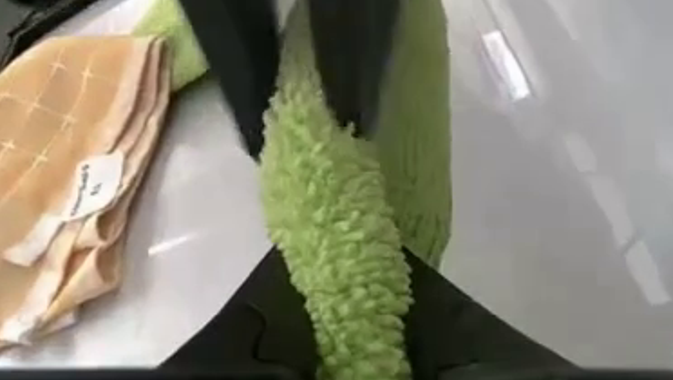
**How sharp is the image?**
The image is rather soft and slightly blurry.

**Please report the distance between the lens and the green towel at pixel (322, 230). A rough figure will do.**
approximately 9cm

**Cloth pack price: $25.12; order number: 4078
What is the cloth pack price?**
The cloth pack price is $25.12.

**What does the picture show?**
A black gripper is holding fluffy green fabric above a pale, shiny surface, with an orange cloth with a white label on the left.

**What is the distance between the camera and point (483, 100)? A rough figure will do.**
approximately 27cm

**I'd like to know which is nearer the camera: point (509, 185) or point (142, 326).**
point (509, 185)

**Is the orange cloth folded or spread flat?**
The orange cloth is folded.

